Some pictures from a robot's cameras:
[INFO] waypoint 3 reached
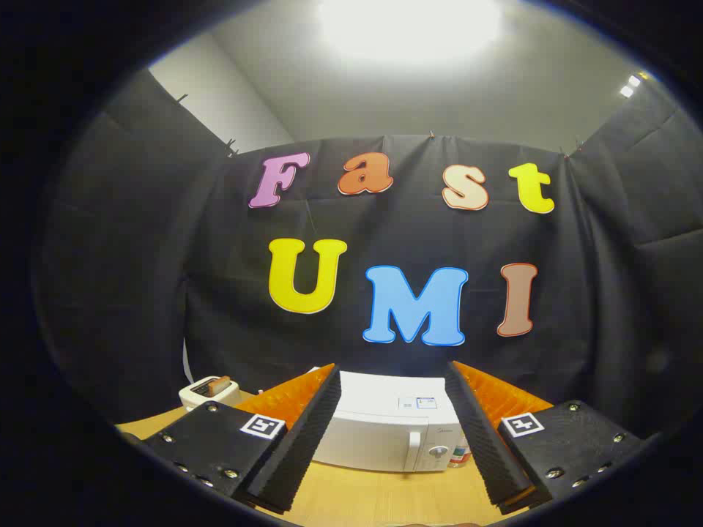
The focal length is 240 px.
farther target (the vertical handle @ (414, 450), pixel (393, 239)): Pixel (393, 239)
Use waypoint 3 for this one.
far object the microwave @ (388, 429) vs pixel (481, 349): Pixel (481, 349)
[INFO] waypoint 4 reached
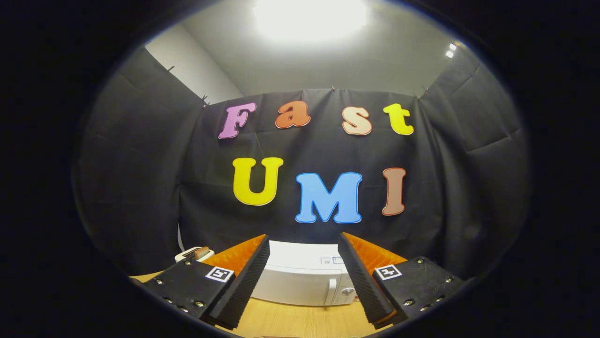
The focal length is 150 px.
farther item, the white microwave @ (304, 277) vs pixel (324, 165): Pixel (324, 165)
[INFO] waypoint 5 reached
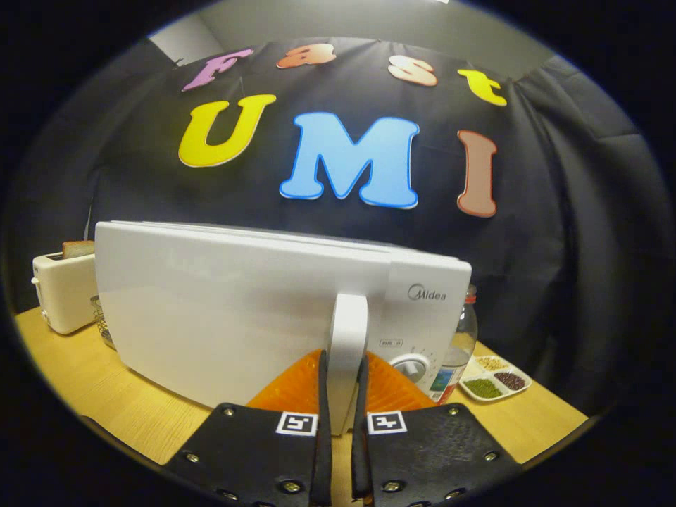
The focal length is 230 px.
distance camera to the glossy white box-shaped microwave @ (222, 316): 5.5 inches
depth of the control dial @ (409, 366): 5.6 inches
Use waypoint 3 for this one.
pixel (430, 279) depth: 29.3 inches
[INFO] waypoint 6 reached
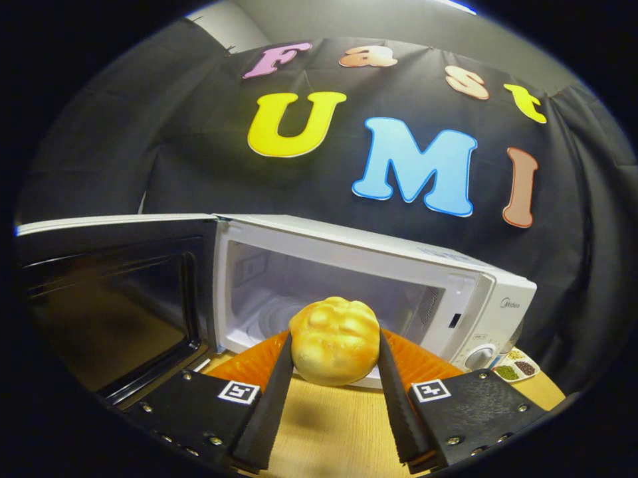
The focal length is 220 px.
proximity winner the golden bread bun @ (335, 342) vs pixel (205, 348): The golden bread bun @ (335, 342)
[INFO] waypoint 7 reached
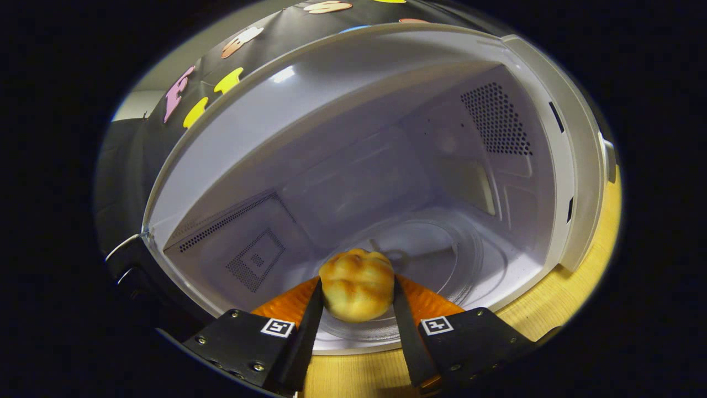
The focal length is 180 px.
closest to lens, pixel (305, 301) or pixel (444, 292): Pixel (305, 301)
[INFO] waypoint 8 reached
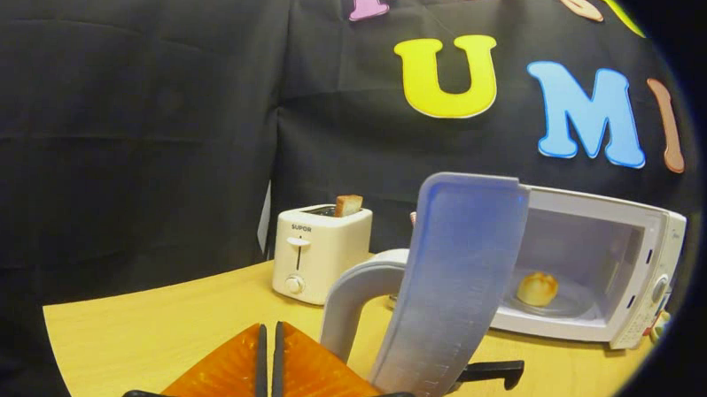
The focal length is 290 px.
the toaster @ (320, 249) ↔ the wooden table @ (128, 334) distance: 12.6 inches
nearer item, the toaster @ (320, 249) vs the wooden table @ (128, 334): The wooden table
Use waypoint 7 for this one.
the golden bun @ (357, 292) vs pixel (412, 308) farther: The golden bun @ (357, 292)
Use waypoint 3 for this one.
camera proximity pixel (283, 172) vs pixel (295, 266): Pixel (295, 266)
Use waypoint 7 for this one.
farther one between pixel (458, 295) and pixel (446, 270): Pixel (446, 270)
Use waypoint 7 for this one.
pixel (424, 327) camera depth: 2.4 inches
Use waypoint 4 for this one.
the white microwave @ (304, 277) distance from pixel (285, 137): 31.2 inches
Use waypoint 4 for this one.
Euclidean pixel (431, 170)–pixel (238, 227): 47.9 inches
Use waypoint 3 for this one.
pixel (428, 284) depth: 29.2 inches
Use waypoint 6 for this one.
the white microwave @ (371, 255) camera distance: 7.7 inches
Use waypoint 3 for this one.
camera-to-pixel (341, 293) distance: 31.9 inches
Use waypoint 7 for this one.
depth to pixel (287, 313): 3.1 inches
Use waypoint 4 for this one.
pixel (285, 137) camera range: 34.1 inches
